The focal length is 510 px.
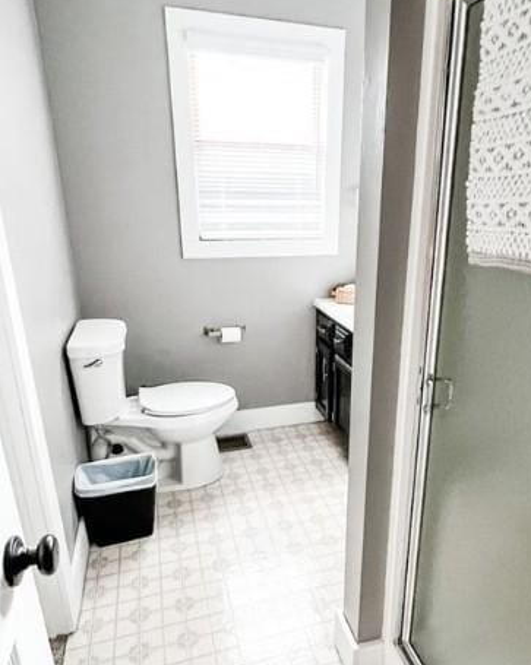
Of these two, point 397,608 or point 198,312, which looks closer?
point 397,608

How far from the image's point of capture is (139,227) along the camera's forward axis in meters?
2.74

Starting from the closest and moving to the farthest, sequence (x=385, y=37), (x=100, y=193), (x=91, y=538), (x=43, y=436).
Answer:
(x=385, y=37) → (x=43, y=436) → (x=91, y=538) → (x=100, y=193)

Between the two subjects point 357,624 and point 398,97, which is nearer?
point 398,97

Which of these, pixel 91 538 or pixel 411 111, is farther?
pixel 91 538

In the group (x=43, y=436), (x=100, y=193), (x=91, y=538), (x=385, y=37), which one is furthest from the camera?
(x=100, y=193)

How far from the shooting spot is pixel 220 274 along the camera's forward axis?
2891 millimetres

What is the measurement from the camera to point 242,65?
272cm

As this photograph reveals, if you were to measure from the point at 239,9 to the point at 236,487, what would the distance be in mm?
2251

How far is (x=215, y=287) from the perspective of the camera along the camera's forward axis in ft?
9.52

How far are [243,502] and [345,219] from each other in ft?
5.55

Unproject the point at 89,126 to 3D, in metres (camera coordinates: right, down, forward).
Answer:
(-0.78, -0.91, 2.60)

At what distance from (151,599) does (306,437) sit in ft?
4.69

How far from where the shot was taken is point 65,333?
226 centimetres

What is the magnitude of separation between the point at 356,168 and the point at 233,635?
94.9 inches

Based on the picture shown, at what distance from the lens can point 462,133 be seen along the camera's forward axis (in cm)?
106

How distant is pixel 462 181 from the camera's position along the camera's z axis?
1058 millimetres

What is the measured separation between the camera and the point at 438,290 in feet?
3.72

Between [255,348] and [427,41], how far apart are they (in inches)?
82.3

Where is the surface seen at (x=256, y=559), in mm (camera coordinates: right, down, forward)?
(-35, 938, 1988)

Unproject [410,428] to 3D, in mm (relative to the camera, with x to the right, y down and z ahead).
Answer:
(363, 243, 1213)

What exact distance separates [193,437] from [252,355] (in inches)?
29.2

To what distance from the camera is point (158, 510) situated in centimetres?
238
